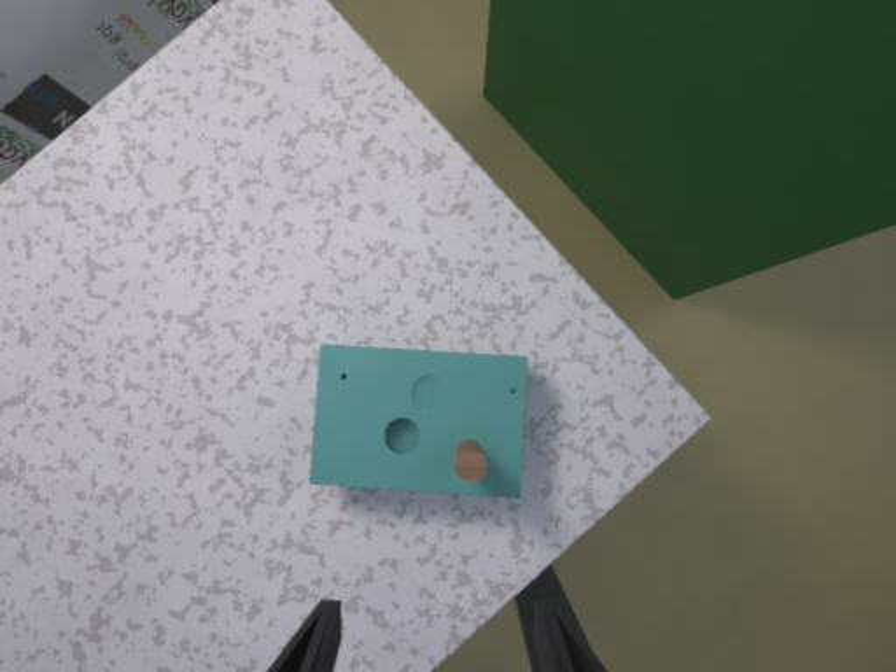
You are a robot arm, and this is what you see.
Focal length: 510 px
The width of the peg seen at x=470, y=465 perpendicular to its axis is 2 centimeters.
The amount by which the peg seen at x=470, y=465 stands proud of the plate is 6 centimeters.
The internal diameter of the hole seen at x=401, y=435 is 3 centimeters.
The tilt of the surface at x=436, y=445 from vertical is 90 deg.
